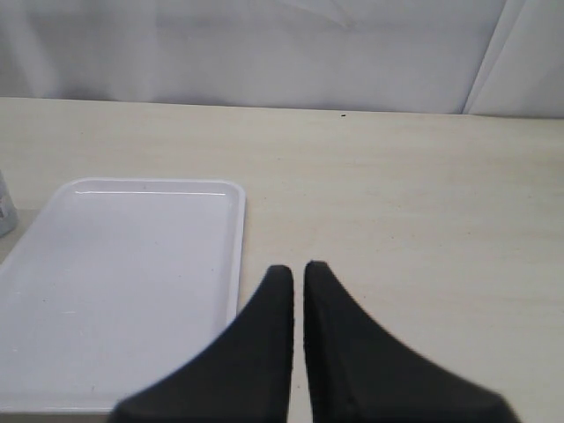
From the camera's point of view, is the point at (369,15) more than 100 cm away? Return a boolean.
False

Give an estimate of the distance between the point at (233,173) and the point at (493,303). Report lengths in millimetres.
Straight line: 279 mm.

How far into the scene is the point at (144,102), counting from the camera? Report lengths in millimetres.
634 mm from the camera.

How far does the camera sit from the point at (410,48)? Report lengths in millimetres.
569 mm from the camera.

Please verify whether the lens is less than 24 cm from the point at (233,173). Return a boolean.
False

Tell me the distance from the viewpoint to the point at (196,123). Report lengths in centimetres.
58.2 cm, roughly.

